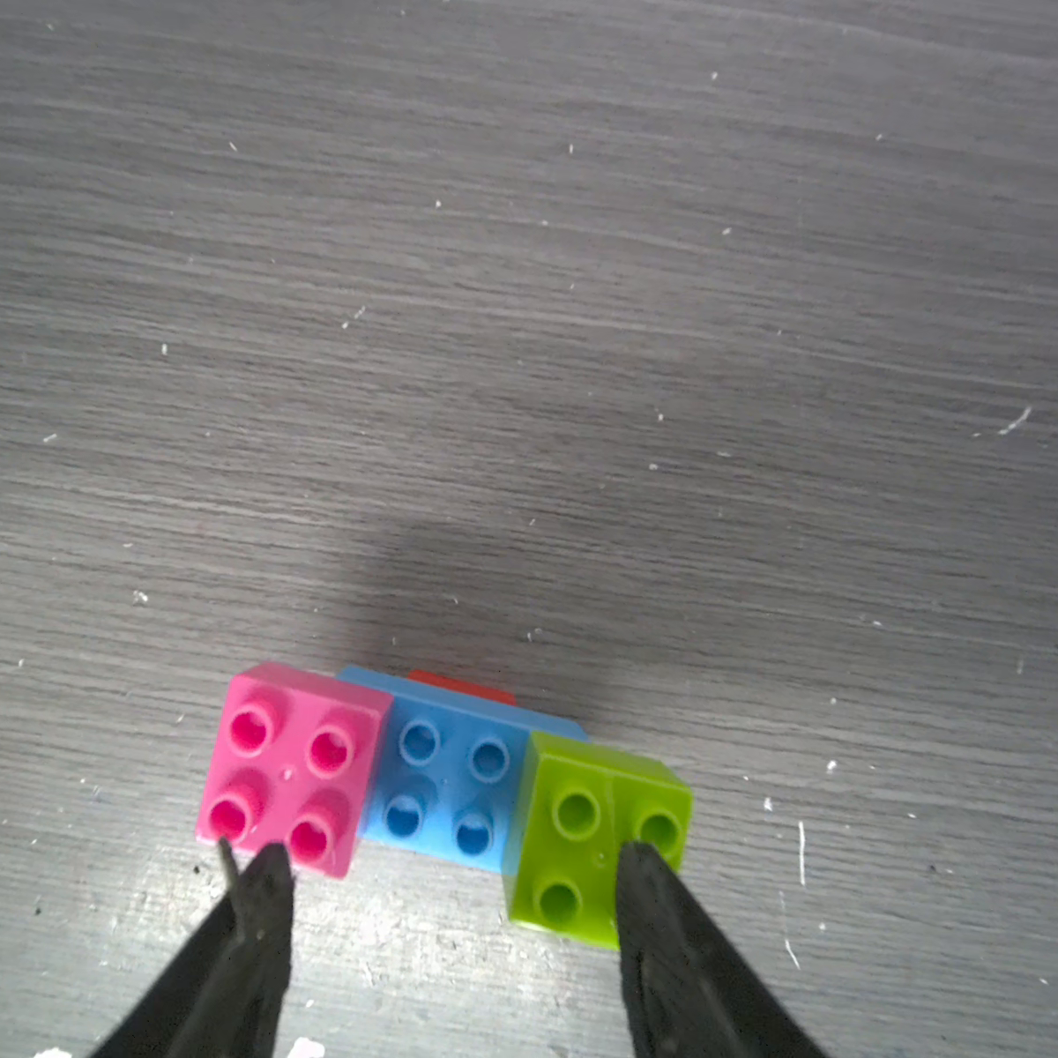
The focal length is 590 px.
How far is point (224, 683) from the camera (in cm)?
17.5
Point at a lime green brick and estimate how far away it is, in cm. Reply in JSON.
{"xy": [597, 799], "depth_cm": 11.0}
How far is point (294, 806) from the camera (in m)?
0.11
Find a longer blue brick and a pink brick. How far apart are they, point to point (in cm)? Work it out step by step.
Longer blue brick: pixel (456, 740), depth ≈ 12.8 cm
Pink brick: pixel (302, 725), depth ≈ 11.5 cm
Offset across the image ≈ 3.0 cm
Depth offset = 12.8 - 11.5 = 1.3 cm
Straight-line distance = sqrt(offset across the image^2 + depth offset^2) = sqrt(3.0^2 + 1.3^2) = 3.3 cm
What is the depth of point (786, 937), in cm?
16.6
